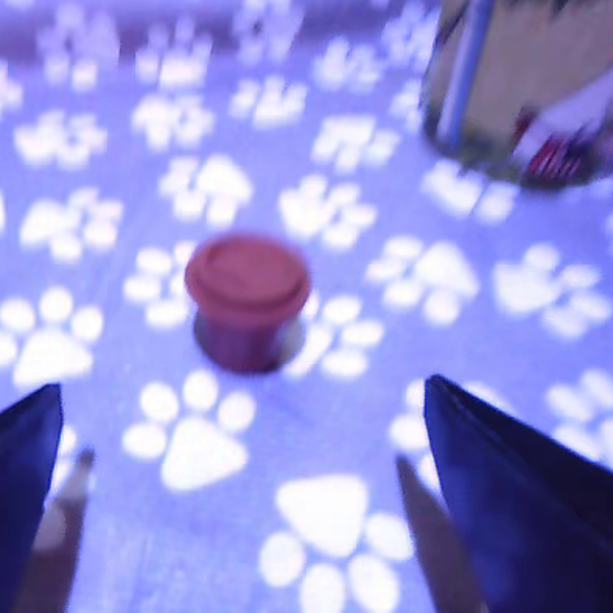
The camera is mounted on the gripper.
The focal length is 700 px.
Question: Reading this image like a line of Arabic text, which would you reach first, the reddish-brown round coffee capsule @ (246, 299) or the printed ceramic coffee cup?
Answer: the printed ceramic coffee cup

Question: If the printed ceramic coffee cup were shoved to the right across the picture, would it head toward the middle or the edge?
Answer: the edge

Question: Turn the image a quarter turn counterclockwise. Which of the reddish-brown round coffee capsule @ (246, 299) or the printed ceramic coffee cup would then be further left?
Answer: the printed ceramic coffee cup

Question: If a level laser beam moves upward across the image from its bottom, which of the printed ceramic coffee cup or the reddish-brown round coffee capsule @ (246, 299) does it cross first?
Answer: the reddish-brown round coffee capsule

